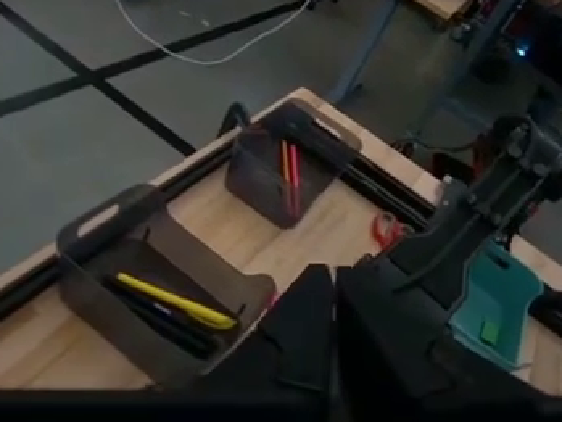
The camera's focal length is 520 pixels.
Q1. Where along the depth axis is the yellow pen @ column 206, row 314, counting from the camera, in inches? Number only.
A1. 21.5

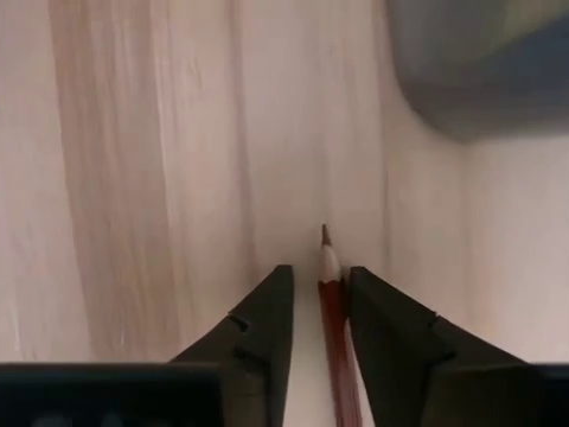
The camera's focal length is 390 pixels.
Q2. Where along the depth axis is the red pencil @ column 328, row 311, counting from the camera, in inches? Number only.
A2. 3.8

